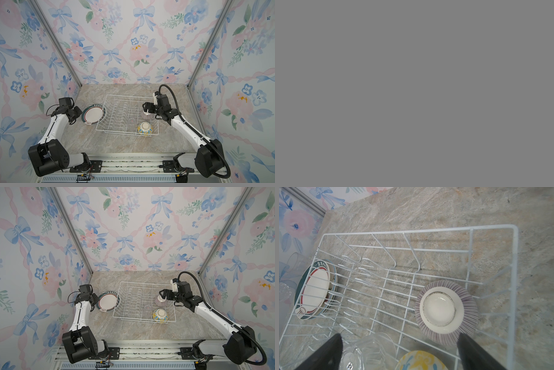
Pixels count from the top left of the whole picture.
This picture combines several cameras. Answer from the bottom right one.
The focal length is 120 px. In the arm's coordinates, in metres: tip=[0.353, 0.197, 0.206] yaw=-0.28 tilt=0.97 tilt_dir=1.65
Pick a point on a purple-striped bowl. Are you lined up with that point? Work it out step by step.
Purple-striped bowl: pixel (446, 312)
Spot straight below the gripper: (434, 333)
Gap right in the image ≈ 0.025 m
Gap up in the image ≈ 0.027 m
Image right, in the arm's axes = (cos(yaw), sin(yaw)) = (cos(-0.28), sin(-0.28)) = (0.961, -0.276)
Image up, in the arm's axes = (-sin(yaw), cos(yaw)) = (0.276, 0.961)
Move = gap right · image right + gap up · image up = 0.025 · (0.961, -0.276) + 0.027 · (0.276, 0.961) = (0.031, 0.019) m
Target = tip + move = (0.353, 0.197) + (0.031, 0.019) = (0.384, 0.216) m
Length of the move = √(0.031² + 0.019²) = 0.036 m
Lined up (within 0.02 m)? 0.036 ≥ 0.02, so no
